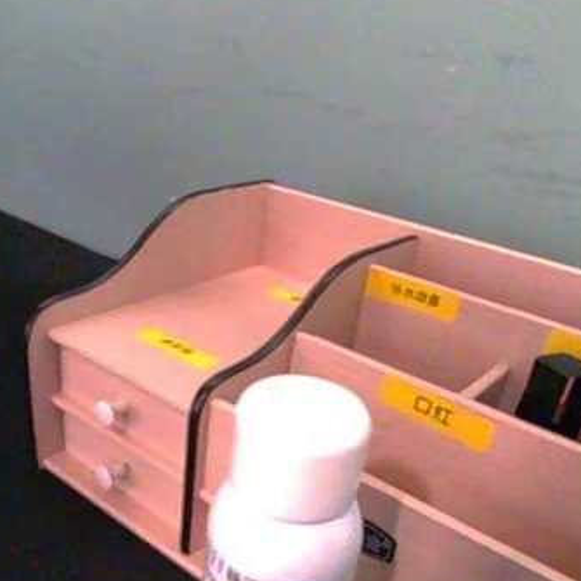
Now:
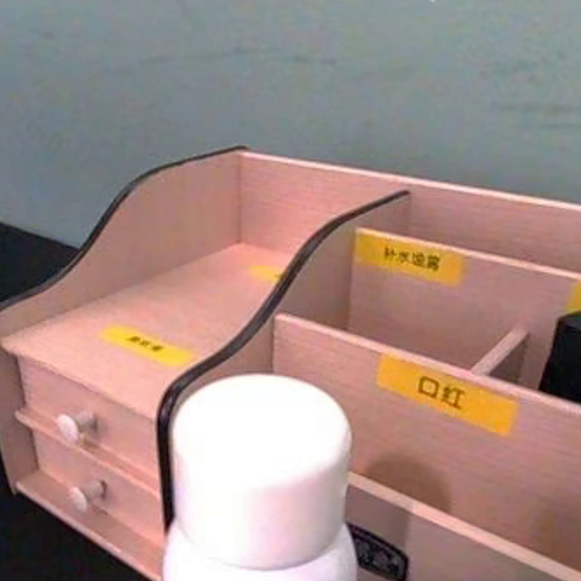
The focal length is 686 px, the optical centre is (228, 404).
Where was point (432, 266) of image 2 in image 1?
[433, 303]
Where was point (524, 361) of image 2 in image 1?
[504, 391]
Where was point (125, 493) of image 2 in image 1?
[148, 476]
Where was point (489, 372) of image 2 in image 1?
[475, 397]
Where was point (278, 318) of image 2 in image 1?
[297, 335]
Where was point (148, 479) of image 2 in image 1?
[172, 464]
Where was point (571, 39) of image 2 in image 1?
[567, 119]
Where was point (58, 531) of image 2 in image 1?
[80, 505]
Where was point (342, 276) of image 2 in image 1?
[354, 304]
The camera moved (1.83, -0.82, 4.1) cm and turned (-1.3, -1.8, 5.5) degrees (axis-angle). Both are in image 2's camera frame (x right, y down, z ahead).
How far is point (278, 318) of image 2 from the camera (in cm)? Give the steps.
In image 1: (297, 335)
Lens distortion: small
Without the rotation = (297, 335) rotated by (1.3, 1.8, -5.5) degrees = (311, 312)
Parallax in x = 311 - 278 = 33 px
Pixels from centre = 311 - 228 = 83 px
Depth = (focal length * move right - pixels from centre * move ahead) / parallax = (686 * 1.83 - 83 * 4.1) / 33 = (1255.38 - 340.3) / 33 = 915.08 / 33 = 27.7 cm
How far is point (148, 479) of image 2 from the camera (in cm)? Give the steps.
In image 1: (172, 464)
Lens distortion: small
Without the rotation = (172, 464) rotated by (1.3, 1.8, -5.5) degrees = (199, 452)
Parallax in x = 199 - 148 = 51 px
Pixels from centre = 199 - 228 = -29 px
Depth = (focal length * move right - pixels from centre * move ahead) / parallax = (686 * 1.83 - (-29) * 4.1) / 51 = (1255.38 - (-118.9)) / 51 = 1374.28 / 51 = 26.9 cm
